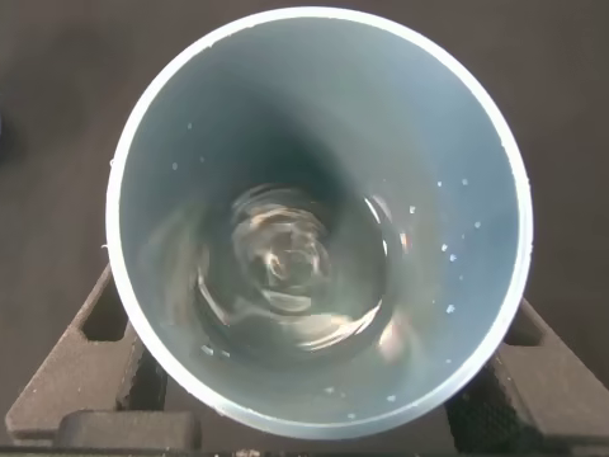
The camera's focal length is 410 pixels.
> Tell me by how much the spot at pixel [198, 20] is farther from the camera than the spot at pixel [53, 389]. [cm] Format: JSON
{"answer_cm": 17}
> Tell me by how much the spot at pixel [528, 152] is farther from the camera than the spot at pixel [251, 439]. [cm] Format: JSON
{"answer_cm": 5}
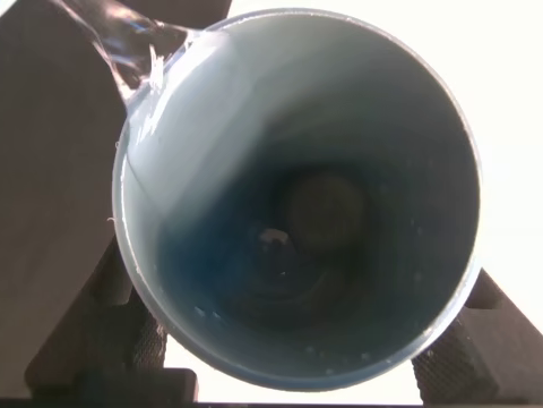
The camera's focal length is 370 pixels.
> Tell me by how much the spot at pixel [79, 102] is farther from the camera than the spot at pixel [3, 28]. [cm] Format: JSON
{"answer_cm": 7}
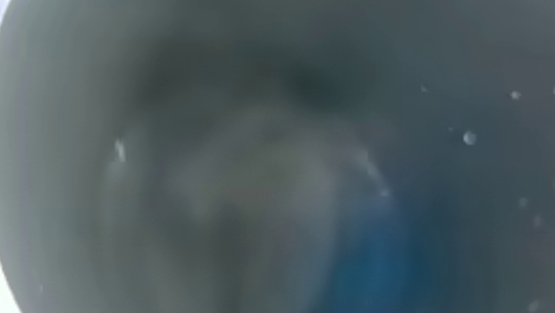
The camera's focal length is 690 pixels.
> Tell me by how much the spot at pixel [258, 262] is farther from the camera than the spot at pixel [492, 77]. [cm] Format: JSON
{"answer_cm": 4}
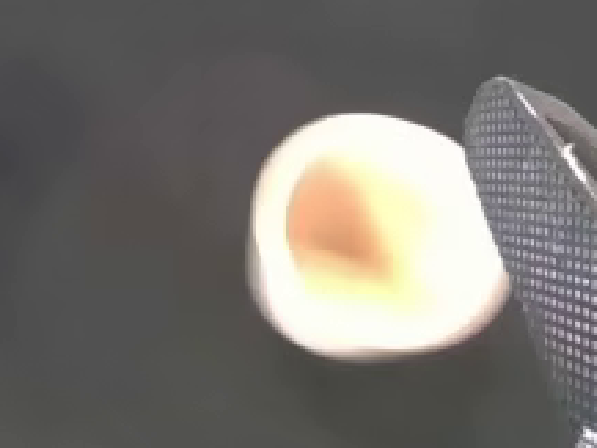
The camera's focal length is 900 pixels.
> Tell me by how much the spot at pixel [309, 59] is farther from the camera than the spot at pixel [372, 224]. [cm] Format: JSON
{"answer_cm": 7}
